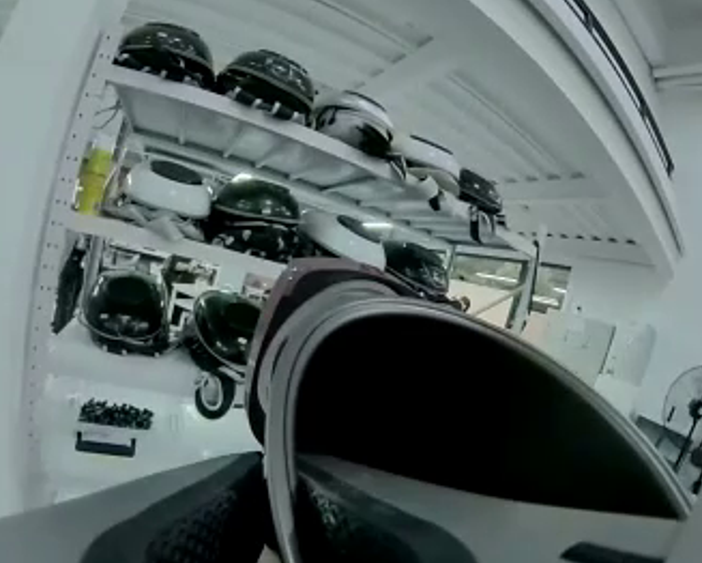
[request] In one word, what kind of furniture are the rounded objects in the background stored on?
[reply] Shelves
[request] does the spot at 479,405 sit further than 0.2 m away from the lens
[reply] no
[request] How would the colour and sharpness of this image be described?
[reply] The image is somewhat soft and has muted, greyish colours.
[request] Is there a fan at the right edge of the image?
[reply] Yes, a fan is partly visible at the right edge.
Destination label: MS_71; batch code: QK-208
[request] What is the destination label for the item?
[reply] The destination label is MS_71.
